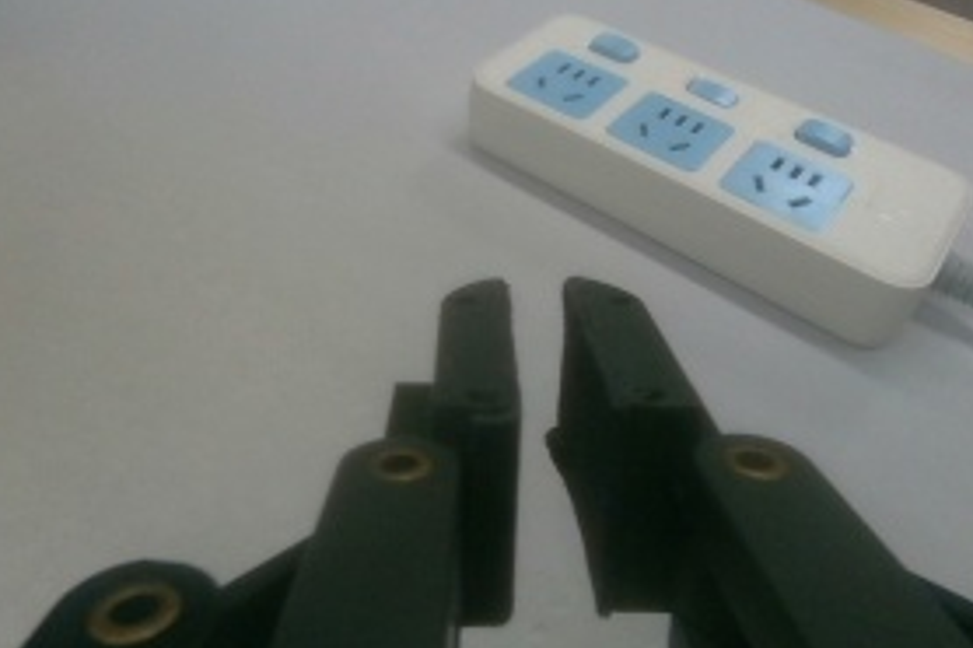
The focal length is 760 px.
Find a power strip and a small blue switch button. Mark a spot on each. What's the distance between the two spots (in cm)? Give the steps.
Power strip: pixel (810, 211), depth: about 23.4 cm
Small blue switch button: pixel (820, 134), depth: about 25.8 cm
Gap across the image: about 3.2 cm
Depth gap = 25.8 - 23.4 = 2.4 cm
Straight-line distance = sqrt(gap across the image^2 + depth gap^2) = sqrt(3.2^2 + 2.4^2) = 4.0 cm
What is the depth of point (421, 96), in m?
0.316
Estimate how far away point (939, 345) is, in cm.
24.0
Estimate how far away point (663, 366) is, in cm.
8.2
